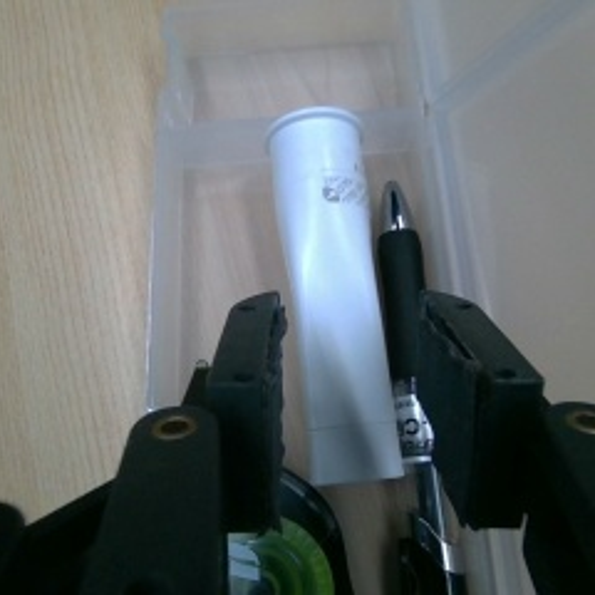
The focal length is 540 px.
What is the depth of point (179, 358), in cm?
14.3
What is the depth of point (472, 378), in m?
0.074
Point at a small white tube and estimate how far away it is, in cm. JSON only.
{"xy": [323, 209], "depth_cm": 12.7}
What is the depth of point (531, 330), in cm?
14.1
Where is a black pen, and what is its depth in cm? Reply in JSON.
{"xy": [445, 554], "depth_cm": 11.7}
